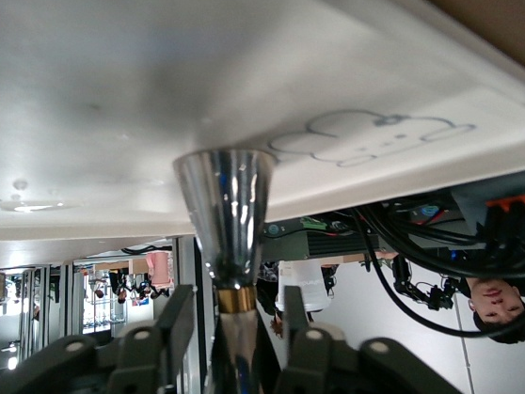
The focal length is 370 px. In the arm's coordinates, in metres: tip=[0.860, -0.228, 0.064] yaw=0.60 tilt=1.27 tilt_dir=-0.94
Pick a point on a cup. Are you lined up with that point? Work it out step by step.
Cup: at (227, 207)
Where the gripper would land if it went straight down: (225, 182)
Error right in the picture ≈ 0.004 m
Error up in the picture ≈ 0.040 m (measured in the arm's xy plane; from this camera angle, the point appears below the landing spot)
Picture right, in the arm's axes = (cos(yaw), sin(yaw)) = (cos(0.60), sin(0.60)) = (0.825, 0.565)
Picture up, in the arm's axes = (-sin(yaw), cos(yaw)) = (-0.565, 0.825)
Move = error right × picture right + error up × picture up = 0.004 × (0.825, 0.565) + 0.040 × (-0.565, 0.825) = (-0.019, 0.035) m
New position = tip + move = (0.860, -0.228) + (-0.019, 0.035) = (0.841, -0.193) m
Distance to move = √((-0.019)² + 0.035²) = 0.040 m
Lined up (within 0.02 m)? 0.040 ≥ 0.02, so no
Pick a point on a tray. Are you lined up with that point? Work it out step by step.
Tray: at (145, 65)
Where the gripper would land if it went straight down: (225, 182)
Error right in the picture ≈ -0.003 m
Error up in the picture ≈ 0.110 m
Picture right, in the arm's axes = (cos(yaw), sin(yaw)) = (cos(0.60), sin(0.60)) = (0.825, 0.565)
Picture up, in the arm's axes = (-sin(yaw), cos(yaw)) = (-0.565, 0.825)
Move = error right × picture right + error up × picture up = -0.003 × (0.825, 0.565) + 0.110 × (-0.565, 0.825) = (-0.065, 0.089) m
New position = tip + move = (0.860, -0.228) + (-0.065, 0.089) = (0.795, -0.139) m
Distance to move = √((-0.065)² + 0.089²) = 0.110 m
Lined up (within 0.02 m)? 0.110 ≥ 0.02, so no
